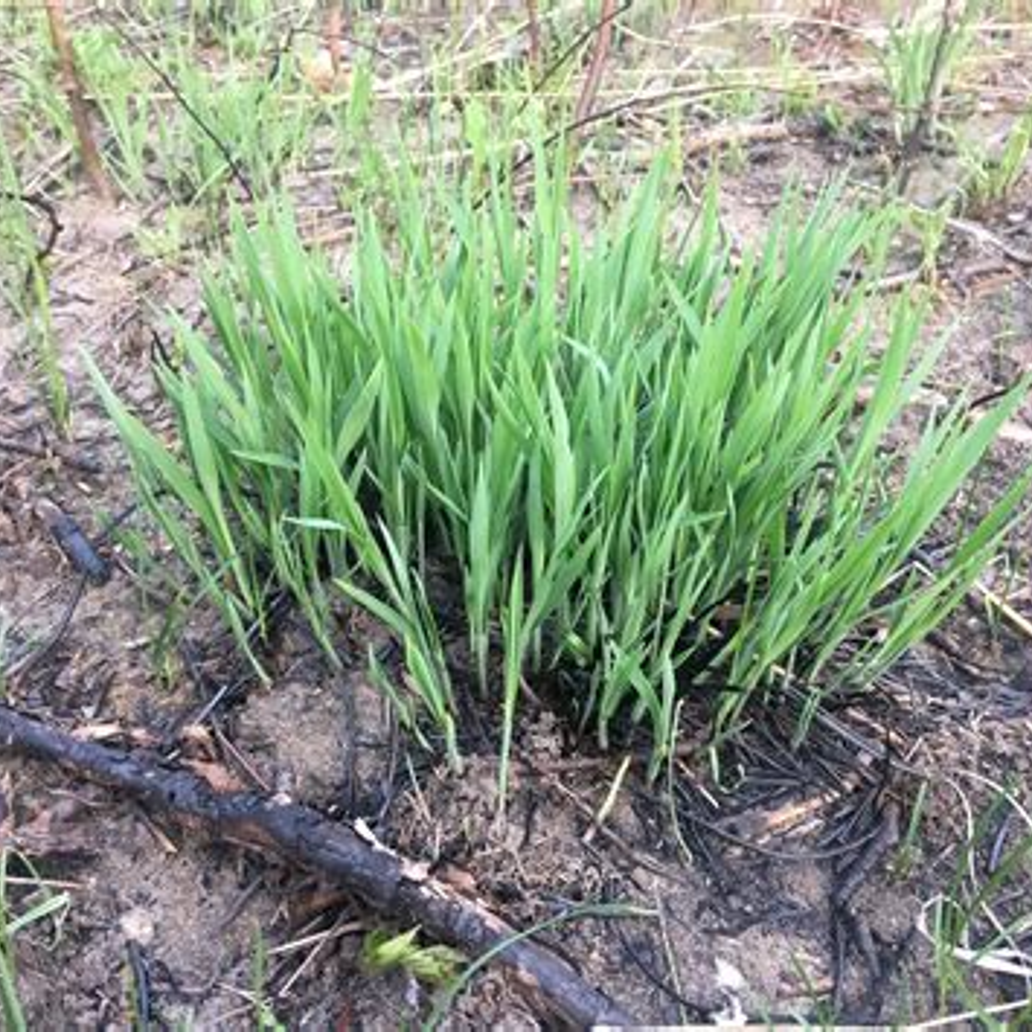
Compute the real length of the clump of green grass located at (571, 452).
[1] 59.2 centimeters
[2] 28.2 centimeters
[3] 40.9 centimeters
[3]
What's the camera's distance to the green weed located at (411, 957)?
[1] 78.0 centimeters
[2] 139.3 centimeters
[1]
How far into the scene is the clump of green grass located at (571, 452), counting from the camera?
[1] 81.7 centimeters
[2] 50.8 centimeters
[1]
